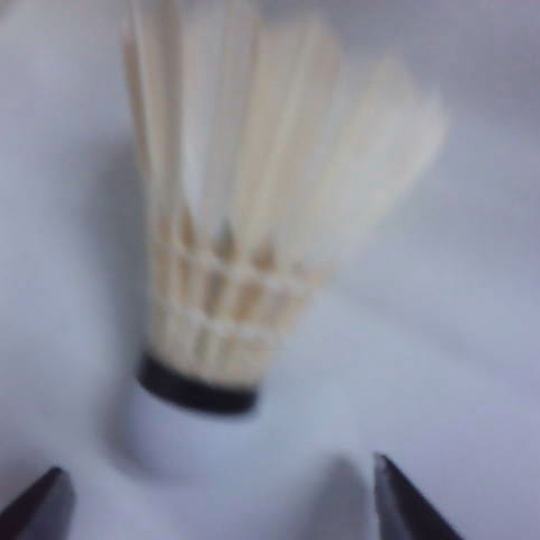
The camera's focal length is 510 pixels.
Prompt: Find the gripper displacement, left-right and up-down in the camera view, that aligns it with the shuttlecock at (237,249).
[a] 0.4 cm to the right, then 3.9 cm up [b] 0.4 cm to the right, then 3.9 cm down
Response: [a]

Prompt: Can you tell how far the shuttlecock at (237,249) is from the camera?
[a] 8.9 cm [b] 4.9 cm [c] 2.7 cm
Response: [a]

